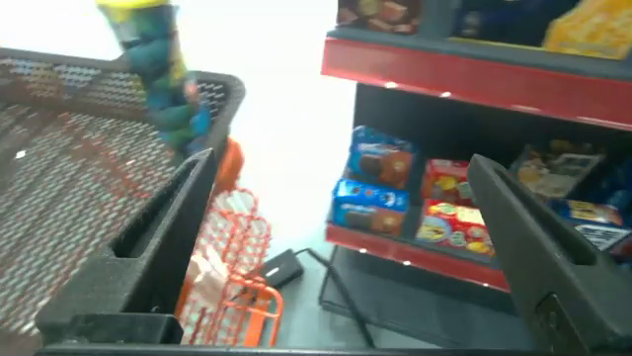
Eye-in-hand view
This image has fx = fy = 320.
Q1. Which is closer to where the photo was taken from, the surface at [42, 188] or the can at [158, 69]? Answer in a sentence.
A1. Of the can at [158, 69] and the surface at [42, 188], the one nearer the lens is the can at [158, 69].

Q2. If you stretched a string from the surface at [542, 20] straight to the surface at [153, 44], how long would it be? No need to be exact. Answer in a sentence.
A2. The segment joining the surface at [542, 20] and the surface at [153, 44] has a length of 39 centimeters.

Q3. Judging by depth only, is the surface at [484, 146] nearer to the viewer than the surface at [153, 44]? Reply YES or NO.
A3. NO

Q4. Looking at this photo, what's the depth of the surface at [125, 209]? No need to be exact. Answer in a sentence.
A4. The estimated depth of the surface at [125, 209] from the camera is 37 centimeters.

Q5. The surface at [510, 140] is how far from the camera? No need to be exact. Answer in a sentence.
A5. In camera coordinates, the surface at [510, 140] has a depth of 58 centimeters.

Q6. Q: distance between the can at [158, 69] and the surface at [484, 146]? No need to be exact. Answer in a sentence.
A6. The straight-line distance between the can at [158, 69] and the surface at [484, 146] is 57 centimeters.

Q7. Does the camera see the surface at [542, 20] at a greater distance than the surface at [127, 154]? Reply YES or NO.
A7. NO

